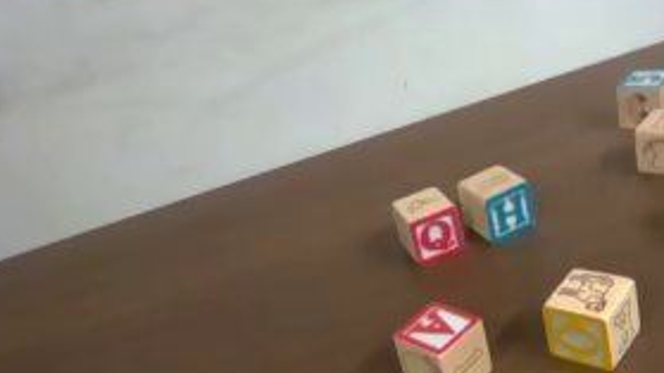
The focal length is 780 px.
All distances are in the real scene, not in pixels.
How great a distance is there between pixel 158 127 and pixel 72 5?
0.351 feet

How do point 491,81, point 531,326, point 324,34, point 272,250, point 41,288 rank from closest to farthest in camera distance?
point 531,326 < point 272,250 < point 41,288 < point 324,34 < point 491,81

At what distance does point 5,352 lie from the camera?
0.496 meters

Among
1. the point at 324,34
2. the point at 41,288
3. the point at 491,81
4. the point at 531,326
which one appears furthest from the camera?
the point at 491,81

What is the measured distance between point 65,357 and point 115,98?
21.2 centimetres

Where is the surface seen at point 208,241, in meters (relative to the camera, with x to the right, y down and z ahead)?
(-0.090, 0.040, 0.559)

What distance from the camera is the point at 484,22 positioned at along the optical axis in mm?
618

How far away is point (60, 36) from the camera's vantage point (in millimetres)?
569

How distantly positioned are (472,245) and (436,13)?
228 millimetres

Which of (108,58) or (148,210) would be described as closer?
(108,58)

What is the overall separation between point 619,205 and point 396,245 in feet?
0.439

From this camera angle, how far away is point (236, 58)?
59.7 cm

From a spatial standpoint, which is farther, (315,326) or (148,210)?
(148,210)

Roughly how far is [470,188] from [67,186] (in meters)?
0.333

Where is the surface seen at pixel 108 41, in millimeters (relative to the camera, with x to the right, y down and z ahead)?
(-164, -106, 576)

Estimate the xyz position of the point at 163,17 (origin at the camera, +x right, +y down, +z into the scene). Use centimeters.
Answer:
(-12.3, -12.2, 57.6)

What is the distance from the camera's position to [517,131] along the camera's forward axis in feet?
1.884

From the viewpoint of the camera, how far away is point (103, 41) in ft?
1.889

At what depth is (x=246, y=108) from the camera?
2.013ft

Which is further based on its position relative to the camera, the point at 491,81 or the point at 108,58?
the point at 491,81

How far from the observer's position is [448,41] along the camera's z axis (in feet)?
2.032

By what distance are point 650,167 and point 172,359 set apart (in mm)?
307

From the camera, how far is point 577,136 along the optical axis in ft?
1.784
